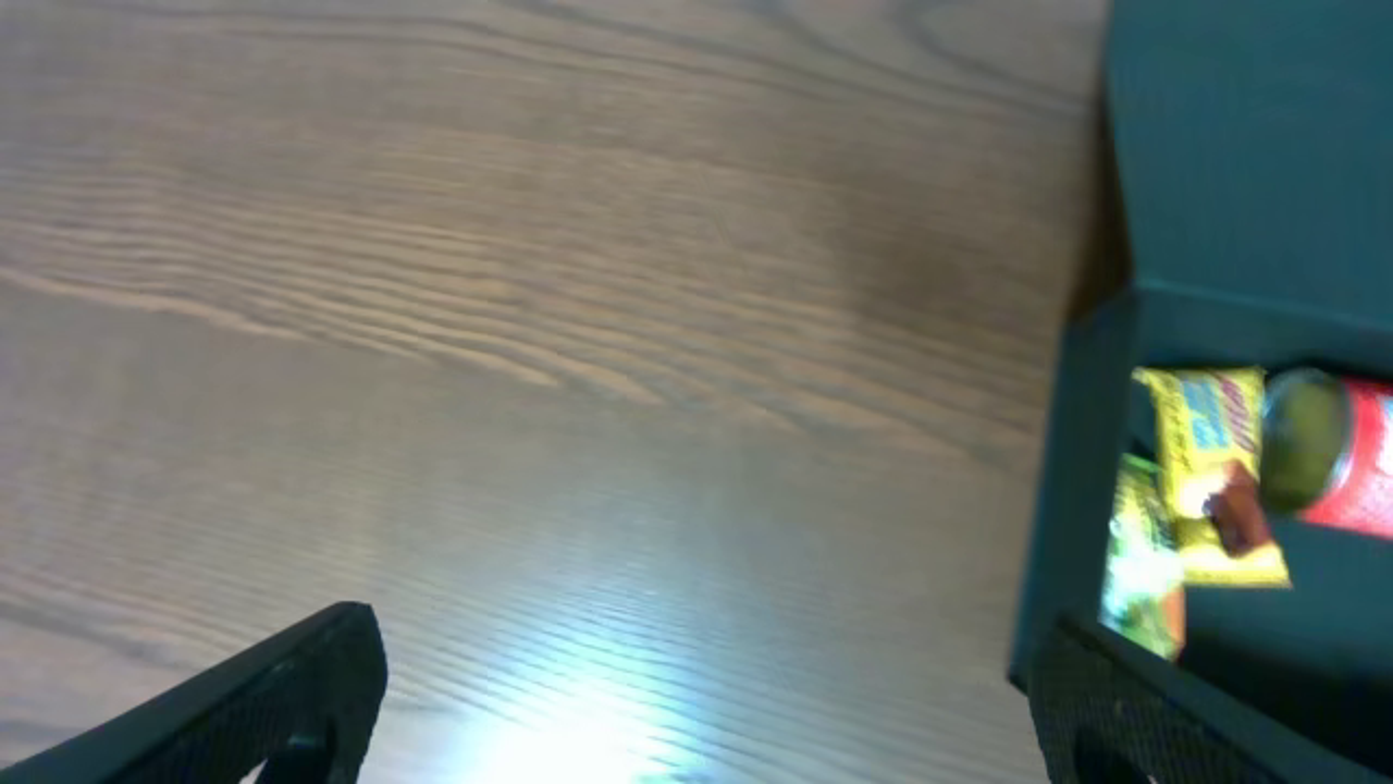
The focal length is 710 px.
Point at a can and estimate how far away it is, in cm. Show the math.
Location: (1328, 414)
Endpoints: (1326, 373), (1326, 525)
Size in the image = 525 − 373 = 152 px
Real size ≈ 6.5 cm
Depth = focal length × real size ÷ size in the image = 710 × 6.5 ÷ 152 = 30.4 cm
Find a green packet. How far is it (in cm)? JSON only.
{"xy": [1143, 578], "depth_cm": 31.3}
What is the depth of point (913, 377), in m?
0.376
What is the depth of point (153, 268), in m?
0.438
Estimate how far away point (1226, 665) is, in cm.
33.6
